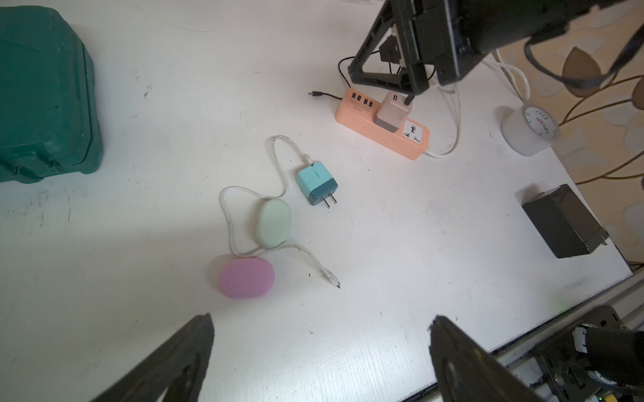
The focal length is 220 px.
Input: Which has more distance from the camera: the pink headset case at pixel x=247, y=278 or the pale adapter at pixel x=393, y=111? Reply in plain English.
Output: Probably the pale adapter.
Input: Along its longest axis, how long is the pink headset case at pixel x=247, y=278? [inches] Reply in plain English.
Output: It measures roughly 2.3 in.
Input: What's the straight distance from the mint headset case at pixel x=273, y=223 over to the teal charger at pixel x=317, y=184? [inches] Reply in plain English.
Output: Around 3.0 in.
